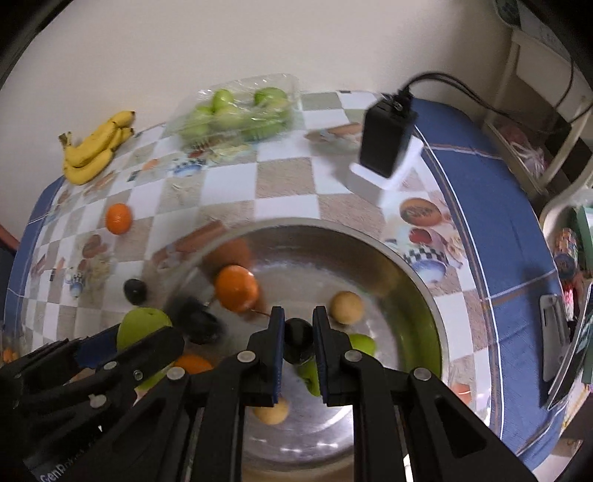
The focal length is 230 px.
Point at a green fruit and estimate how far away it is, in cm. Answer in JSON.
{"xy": [223, 98], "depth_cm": 29.1}
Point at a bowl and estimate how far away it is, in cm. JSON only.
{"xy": [301, 261], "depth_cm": 19.8}
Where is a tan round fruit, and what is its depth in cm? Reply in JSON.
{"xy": [347, 308], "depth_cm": 16.6}
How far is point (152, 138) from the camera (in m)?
0.337
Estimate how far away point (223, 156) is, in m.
0.277
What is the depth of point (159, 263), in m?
0.217
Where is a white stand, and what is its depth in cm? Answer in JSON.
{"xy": [365, 183], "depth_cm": 21.3}
